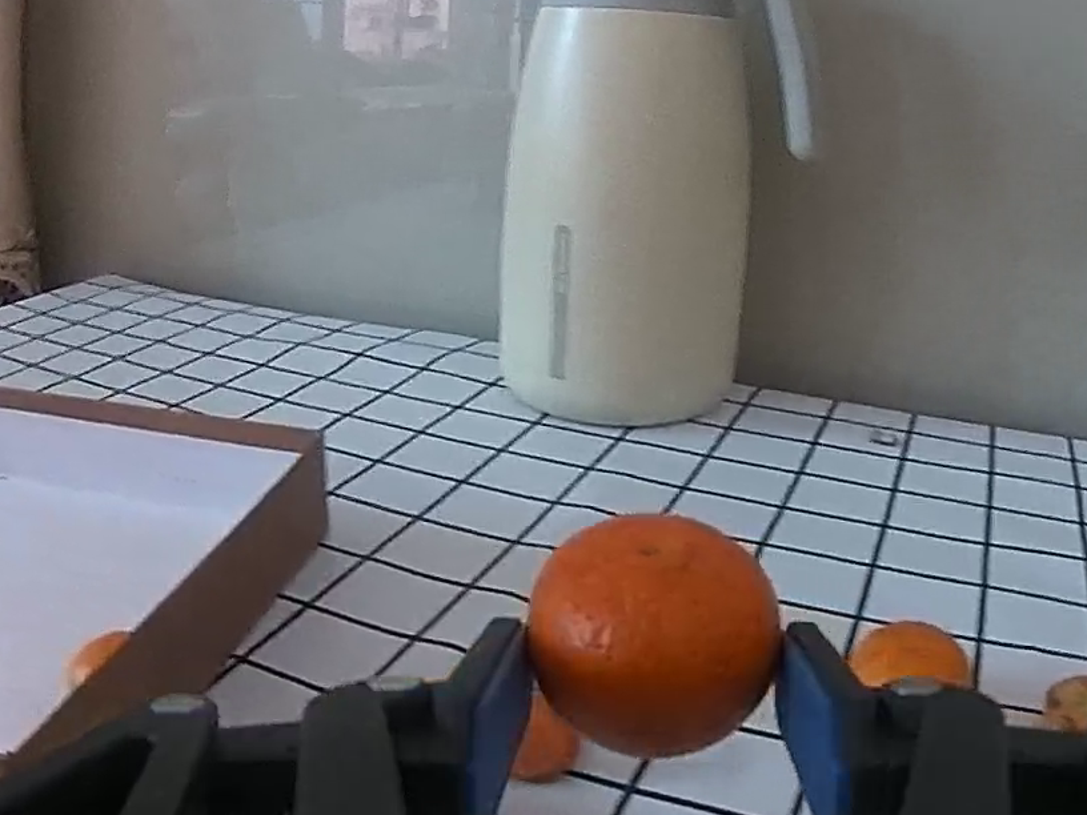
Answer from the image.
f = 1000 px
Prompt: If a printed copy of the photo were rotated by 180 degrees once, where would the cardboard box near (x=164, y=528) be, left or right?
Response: right

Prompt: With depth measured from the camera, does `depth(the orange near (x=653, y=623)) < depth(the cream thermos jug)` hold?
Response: yes

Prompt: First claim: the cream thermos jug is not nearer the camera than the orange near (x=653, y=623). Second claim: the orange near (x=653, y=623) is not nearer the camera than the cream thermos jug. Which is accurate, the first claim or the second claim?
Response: the first claim

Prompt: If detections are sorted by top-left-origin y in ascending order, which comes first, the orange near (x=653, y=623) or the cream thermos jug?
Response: the cream thermos jug

